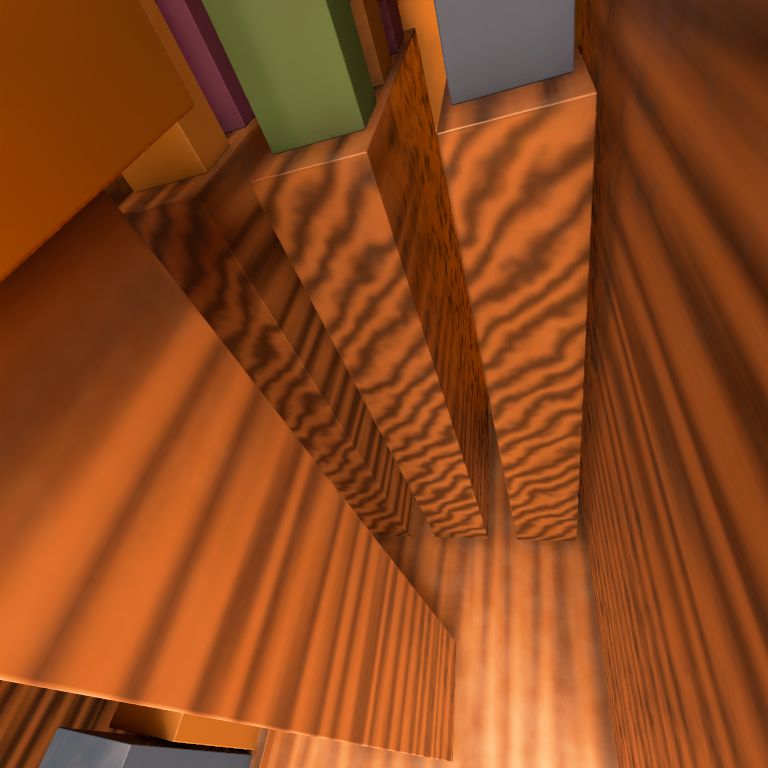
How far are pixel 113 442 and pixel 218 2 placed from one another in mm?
368

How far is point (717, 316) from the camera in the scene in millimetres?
201

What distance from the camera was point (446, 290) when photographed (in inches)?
28.02

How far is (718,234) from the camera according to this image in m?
0.193

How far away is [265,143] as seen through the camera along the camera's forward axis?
568 millimetres

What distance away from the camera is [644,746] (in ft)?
1.521

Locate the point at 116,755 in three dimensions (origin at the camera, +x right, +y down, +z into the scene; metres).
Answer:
(-0.338, 0.470, 0.564)

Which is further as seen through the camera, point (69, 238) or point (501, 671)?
point (501, 671)

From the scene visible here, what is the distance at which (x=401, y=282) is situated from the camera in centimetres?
48.2

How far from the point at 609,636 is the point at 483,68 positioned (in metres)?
0.762

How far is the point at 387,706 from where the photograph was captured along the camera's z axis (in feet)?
1.614

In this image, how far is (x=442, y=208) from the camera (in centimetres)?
73.6

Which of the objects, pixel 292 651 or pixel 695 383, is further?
pixel 292 651

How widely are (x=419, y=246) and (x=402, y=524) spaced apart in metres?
0.659

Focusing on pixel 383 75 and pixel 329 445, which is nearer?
pixel 383 75

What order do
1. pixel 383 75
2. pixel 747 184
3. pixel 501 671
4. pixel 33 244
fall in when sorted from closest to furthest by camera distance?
pixel 33 244
pixel 747 184
pixel 383 75
pixel 501 671

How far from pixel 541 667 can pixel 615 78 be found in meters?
0.891

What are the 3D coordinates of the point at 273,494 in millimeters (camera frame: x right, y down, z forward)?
(-78, 78, 314)

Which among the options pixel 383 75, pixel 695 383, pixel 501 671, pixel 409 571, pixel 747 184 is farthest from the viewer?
pixel 409 571

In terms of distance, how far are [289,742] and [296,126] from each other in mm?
1026

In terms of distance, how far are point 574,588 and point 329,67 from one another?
0.936 m

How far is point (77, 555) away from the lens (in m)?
0.180

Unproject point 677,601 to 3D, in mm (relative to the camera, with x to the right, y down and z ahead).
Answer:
(198, 147, 300)
